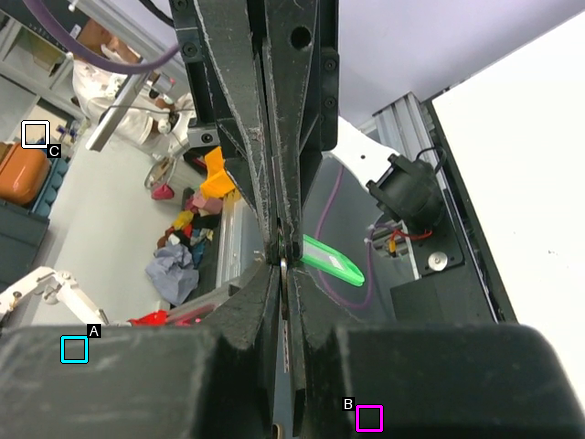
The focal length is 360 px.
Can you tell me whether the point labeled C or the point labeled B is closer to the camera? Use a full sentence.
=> Of the point labeled C and the point labeled B, nearest the camera position is the point labeled B.
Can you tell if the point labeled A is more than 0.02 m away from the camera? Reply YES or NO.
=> YES.
